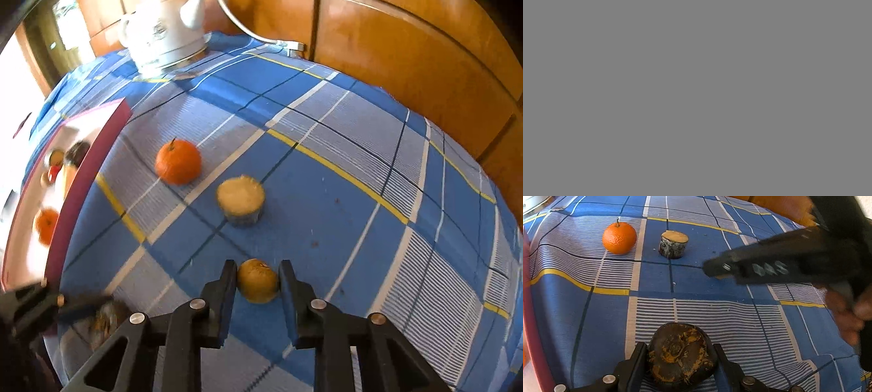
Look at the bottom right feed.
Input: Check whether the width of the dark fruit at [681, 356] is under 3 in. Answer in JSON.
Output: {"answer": true}
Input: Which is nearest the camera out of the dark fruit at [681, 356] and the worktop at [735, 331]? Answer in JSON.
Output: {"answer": "dark fruit"}
